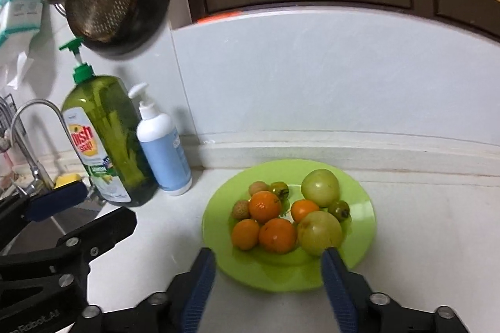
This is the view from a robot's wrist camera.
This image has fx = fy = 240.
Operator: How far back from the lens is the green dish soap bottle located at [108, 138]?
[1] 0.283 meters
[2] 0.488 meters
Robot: 1
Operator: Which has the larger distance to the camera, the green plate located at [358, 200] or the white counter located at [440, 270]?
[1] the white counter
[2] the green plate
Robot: 2
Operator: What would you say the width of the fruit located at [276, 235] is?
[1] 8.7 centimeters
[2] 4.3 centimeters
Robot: 2
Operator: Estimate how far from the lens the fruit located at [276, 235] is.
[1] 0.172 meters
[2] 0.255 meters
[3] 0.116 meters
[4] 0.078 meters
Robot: 2
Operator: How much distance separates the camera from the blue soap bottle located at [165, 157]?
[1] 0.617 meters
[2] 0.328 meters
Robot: 2
